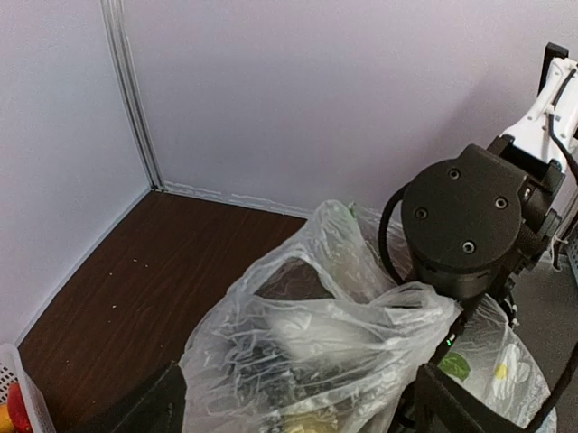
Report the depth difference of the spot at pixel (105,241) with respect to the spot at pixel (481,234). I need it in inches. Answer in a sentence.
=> The spot at pixel (105,241) sits deeper in the scene than the spot at pixel (481,234), by 19.2 inches.
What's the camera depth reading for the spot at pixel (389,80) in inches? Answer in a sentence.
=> The range from the camera to the spot at pixel (389,80) is 17.8 inches.
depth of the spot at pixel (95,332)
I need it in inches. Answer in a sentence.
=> The spot at pixel (95,332) is at a depth of 16.9 inches.
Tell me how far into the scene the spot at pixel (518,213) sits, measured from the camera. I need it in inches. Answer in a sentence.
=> Looking through the camera, the spot at pixel (518,213) is about 4.3 inches away.
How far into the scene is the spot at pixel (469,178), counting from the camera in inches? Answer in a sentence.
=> The depth of the spot at pixel (469,178) is 5.0 inches.
